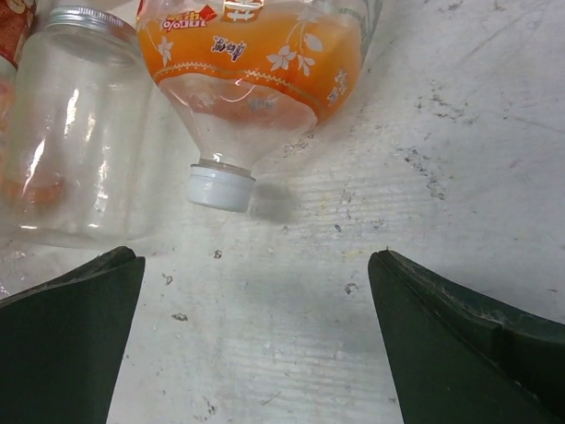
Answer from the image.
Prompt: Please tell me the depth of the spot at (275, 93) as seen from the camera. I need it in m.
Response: 0.17 meters

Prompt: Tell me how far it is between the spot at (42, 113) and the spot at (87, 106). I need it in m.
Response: 0.03 meters

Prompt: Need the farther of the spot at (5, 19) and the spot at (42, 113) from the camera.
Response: The spot at (5, 19)

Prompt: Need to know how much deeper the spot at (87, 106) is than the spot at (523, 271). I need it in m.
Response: 0.06 meters

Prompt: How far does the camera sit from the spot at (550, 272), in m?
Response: 0.18 meters

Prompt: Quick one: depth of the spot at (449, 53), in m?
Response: 0.20 meters

